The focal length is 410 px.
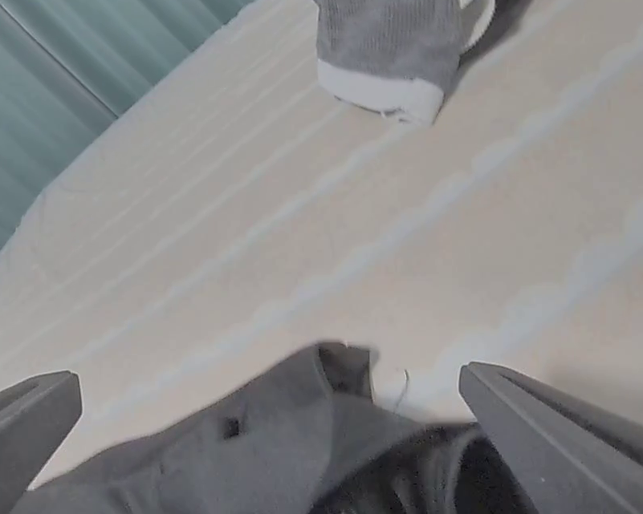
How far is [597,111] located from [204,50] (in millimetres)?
1077

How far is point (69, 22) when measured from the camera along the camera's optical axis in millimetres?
1234

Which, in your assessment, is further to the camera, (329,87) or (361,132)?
(329,87)

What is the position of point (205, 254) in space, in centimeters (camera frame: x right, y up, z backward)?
(-8.8, 0.0, -31.2)

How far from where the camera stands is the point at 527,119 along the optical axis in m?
0.197

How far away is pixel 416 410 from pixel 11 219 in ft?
7.684

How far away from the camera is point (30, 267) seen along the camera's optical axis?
690 millimetres

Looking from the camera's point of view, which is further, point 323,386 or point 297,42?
point 297,42

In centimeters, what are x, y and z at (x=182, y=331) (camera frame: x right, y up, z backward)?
(-9.1, -5.2, -27.1)

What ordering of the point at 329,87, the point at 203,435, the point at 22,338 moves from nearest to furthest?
the point at 203,435, the point at 329,87, the point at 22,338

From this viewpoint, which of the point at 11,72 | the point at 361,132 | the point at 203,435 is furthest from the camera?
the point at 11,72

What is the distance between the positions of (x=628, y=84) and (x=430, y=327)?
0.147 metres

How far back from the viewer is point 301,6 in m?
0.625

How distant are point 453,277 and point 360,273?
0.162 ft

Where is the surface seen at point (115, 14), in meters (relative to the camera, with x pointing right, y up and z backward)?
(-0.758, 0.886, -1.253)

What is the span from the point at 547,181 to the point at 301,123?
0.229 metres

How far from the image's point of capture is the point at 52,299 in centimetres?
48.5

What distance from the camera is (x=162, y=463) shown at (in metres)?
0.189

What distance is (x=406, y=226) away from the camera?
210mm

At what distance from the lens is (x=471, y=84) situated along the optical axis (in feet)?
0.781

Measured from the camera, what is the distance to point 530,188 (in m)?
0.176

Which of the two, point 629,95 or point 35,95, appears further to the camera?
point 35,95

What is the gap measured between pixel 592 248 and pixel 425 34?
168 mm
